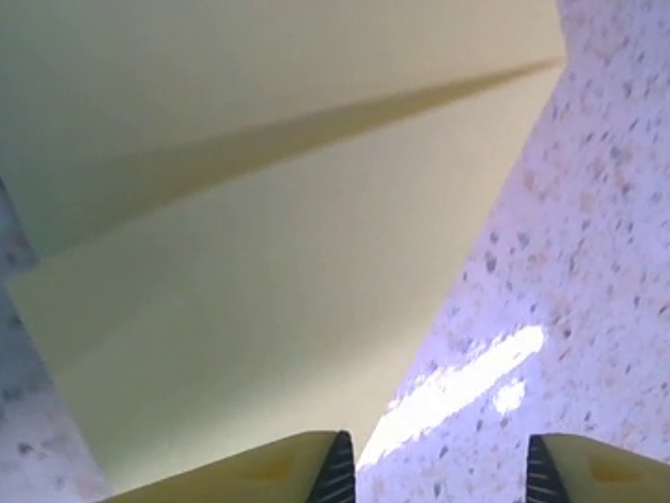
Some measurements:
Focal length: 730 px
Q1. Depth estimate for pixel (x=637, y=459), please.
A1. roughly 7.8 cm

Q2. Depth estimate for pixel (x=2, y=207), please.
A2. roughly 12.7 cm

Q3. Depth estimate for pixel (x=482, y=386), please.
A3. roughly 16.2 cm

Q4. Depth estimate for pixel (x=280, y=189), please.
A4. roughly 14.2 cm

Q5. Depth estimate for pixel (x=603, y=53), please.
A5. roughly 16.3 cm

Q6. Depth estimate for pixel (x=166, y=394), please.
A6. roughly 13.9 cm

